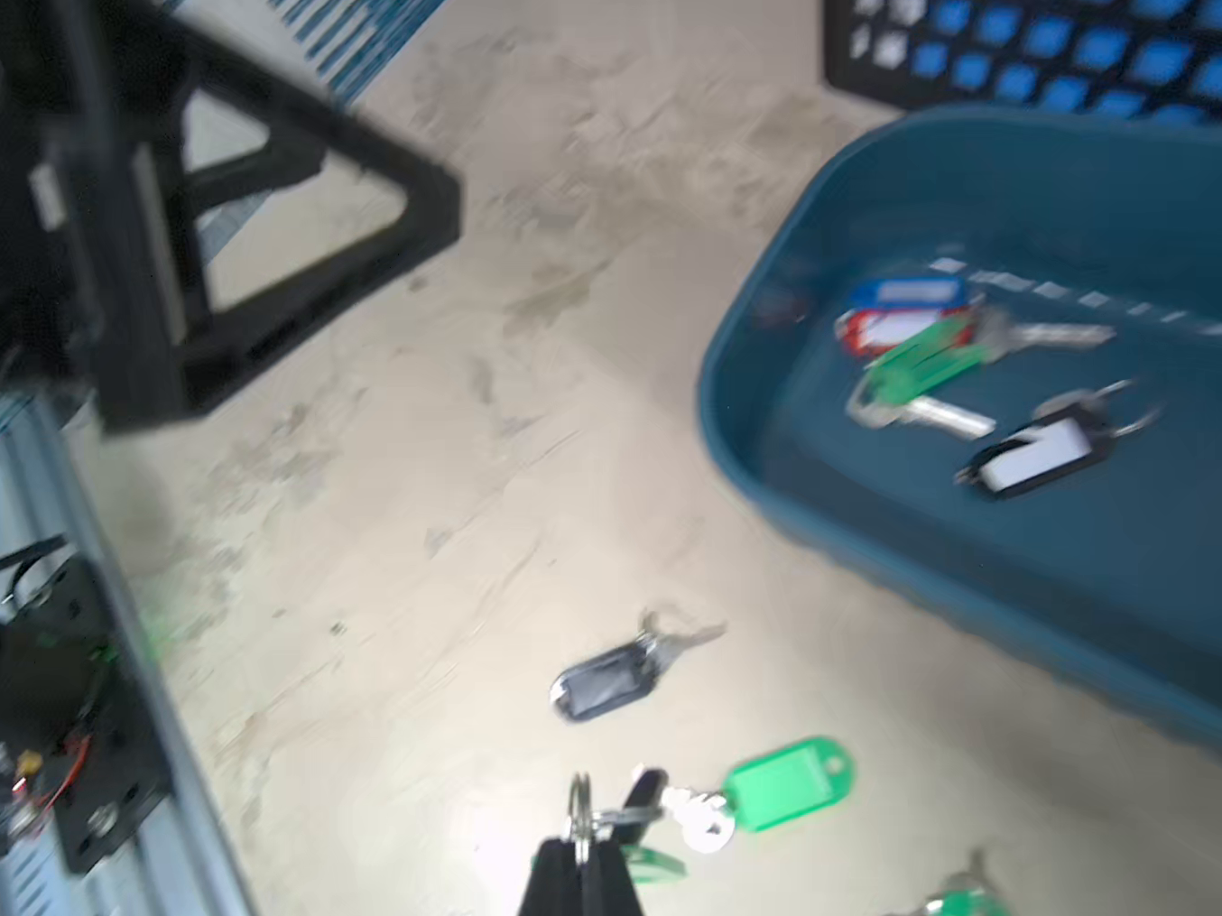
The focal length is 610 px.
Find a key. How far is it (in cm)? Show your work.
Position in the image: (1068, 439)
Edges: (1038, 407), (1070, 473)
Size in the image = √((1070 − 1038)² + (473 − 407)²) = 73 px
True size ≈ 2.6 cm
Depth = focal length × true size / size in the image = 610 × 2.6 / 73 = 21.7 cm
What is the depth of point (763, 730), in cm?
24.1
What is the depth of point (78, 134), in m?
0.095
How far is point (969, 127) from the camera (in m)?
0.229
